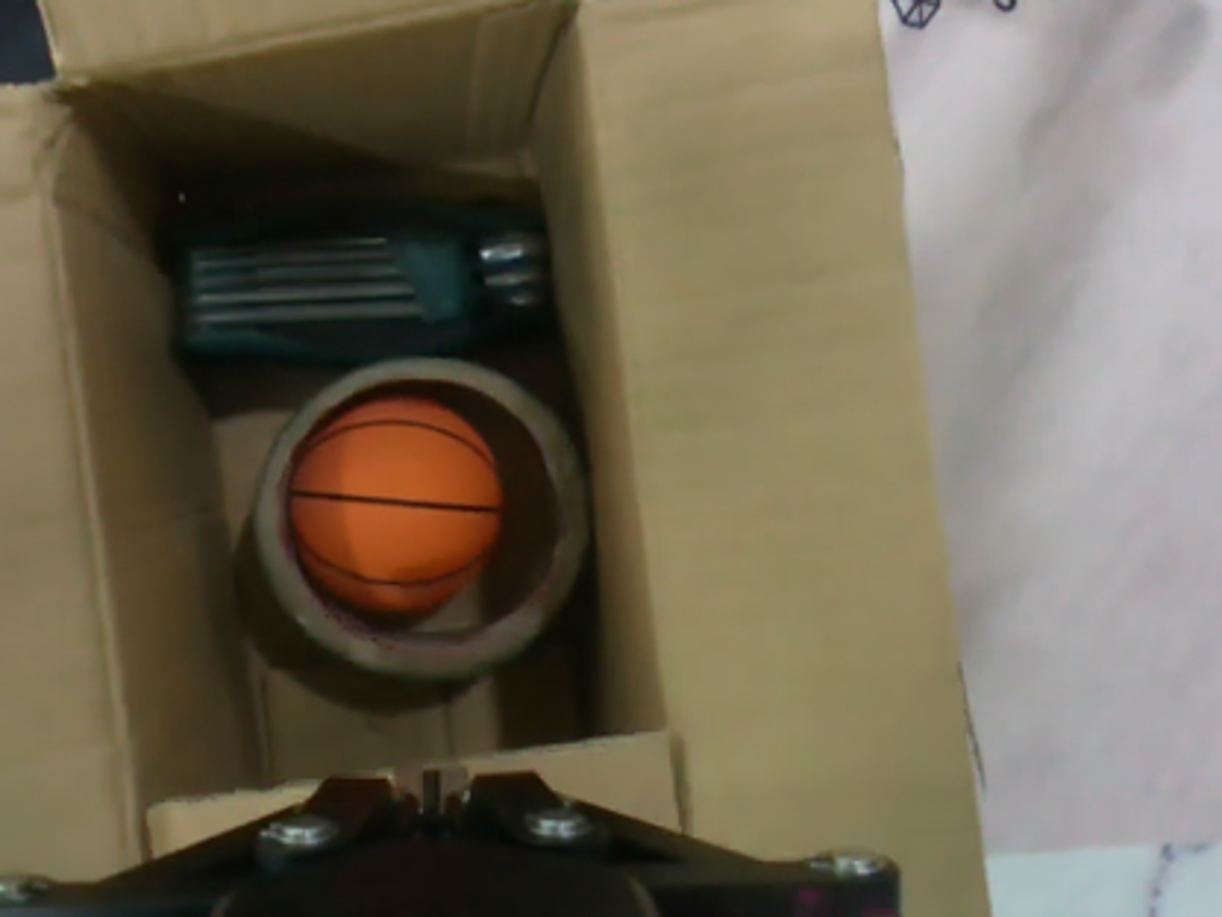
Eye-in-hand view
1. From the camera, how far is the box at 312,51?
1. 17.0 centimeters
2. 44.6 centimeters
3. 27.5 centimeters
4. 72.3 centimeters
3
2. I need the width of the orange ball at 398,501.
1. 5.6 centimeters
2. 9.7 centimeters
1
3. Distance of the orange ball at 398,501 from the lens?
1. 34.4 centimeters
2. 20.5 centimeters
1
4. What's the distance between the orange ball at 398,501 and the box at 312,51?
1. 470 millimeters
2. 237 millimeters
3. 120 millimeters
3
